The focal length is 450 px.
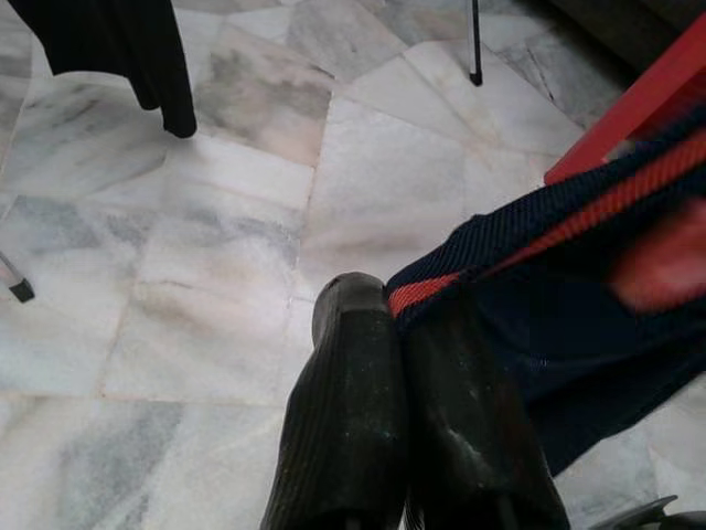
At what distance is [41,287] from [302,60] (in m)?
0.752

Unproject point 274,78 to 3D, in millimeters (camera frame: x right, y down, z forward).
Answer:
(-196, -437, 1044)

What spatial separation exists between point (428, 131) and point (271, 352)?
60.6 cm

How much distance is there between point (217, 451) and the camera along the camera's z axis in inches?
26.54

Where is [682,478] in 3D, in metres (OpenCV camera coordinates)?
(0.544, 0.358, 0.742)

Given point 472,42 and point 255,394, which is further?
point 472,42

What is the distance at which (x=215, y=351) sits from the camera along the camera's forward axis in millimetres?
736

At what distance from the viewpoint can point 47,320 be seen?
728 mm

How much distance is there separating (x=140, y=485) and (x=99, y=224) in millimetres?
462

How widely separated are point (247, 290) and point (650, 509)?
62.8 cm

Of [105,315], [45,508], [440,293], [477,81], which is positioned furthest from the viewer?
[477,81]

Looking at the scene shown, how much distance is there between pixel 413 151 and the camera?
3.216ft

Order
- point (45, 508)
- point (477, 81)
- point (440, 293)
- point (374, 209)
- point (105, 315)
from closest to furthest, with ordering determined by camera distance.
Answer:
point (440, 293) < point (45, 508) < point (105, 315) < point (374, 209) < point (477, 81)

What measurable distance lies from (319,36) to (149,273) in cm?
74.2

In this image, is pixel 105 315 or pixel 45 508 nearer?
pixel 45 508

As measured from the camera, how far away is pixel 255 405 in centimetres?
71.0

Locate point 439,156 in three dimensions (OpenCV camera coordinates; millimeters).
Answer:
(182, -239, 983)

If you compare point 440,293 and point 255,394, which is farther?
point 255,394

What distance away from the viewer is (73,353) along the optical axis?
0.708 metres

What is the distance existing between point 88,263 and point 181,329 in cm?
21.4

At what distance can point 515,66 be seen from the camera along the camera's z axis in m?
1.160

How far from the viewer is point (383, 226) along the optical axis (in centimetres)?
88.2

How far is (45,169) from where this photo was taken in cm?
86.4
